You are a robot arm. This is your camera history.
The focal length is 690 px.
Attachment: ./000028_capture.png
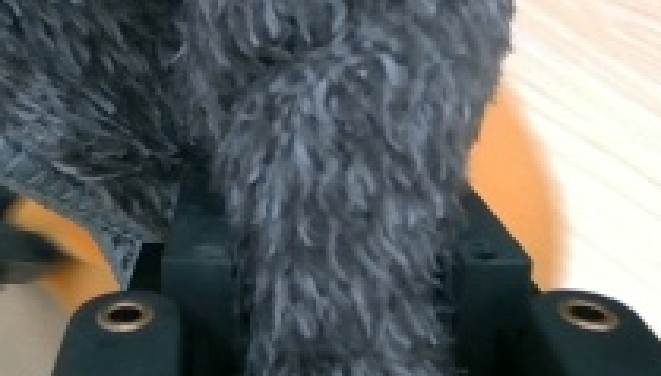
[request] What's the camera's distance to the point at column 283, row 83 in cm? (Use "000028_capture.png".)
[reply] About 7.8 cm.
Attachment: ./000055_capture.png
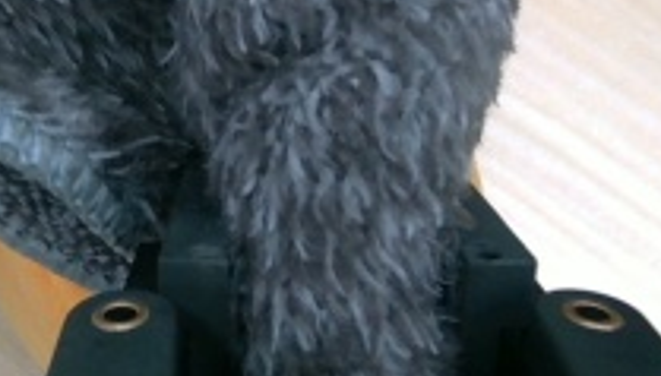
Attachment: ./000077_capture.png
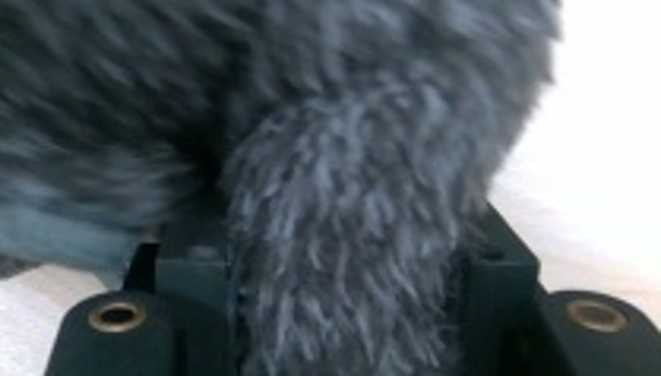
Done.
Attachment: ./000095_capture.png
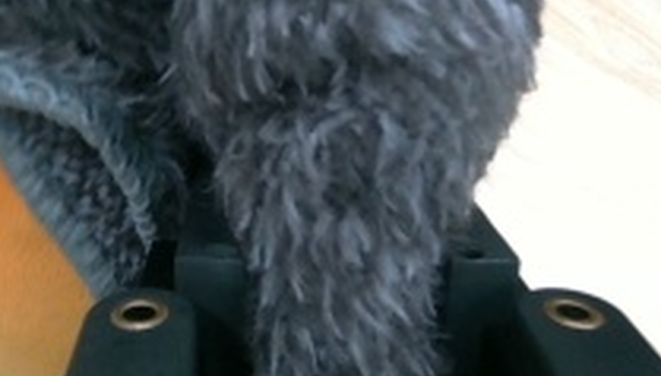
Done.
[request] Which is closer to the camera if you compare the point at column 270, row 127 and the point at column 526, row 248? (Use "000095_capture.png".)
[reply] The point at column 270, row 127.
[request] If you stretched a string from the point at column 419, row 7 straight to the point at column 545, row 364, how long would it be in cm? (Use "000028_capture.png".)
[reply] About 3.9 cm.
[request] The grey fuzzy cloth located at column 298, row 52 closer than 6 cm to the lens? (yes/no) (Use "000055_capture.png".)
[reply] No.
